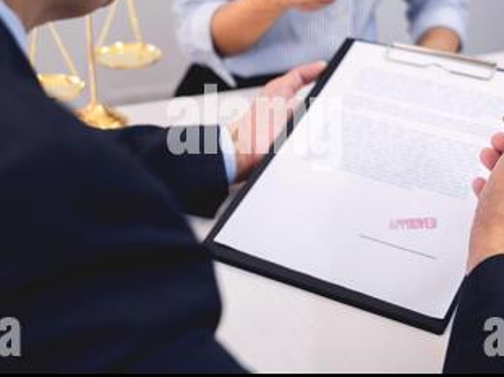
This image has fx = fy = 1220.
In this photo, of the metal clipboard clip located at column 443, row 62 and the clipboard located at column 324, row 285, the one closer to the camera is the clipboard.
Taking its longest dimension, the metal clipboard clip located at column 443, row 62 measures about 12.0 cm.
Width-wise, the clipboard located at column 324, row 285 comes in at 22.2 cm.
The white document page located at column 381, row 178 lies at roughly 119.6 cm from the camera.
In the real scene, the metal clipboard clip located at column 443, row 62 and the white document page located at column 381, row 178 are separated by 20.3 cm, point to point.
